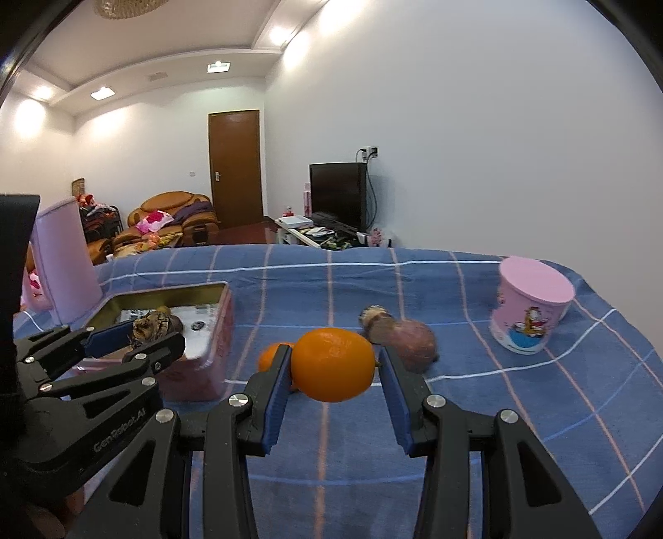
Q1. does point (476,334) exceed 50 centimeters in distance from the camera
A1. No.

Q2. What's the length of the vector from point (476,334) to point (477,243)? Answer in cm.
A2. 90.8 centimeters.

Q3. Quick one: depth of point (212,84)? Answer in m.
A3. 2.887 meters.

